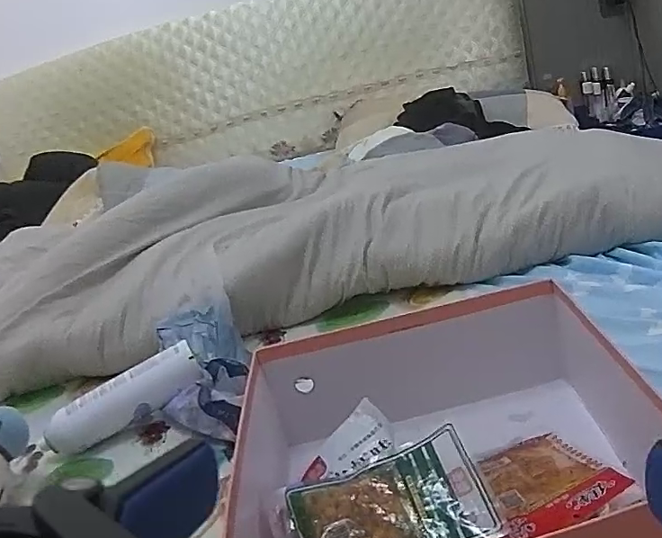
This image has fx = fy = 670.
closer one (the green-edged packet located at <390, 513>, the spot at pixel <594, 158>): green-edged packet located at <390, 513>
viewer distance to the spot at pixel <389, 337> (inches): 25
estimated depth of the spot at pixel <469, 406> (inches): 26
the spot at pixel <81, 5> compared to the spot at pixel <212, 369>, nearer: spot at pixel <212, 369>
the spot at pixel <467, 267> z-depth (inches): 36
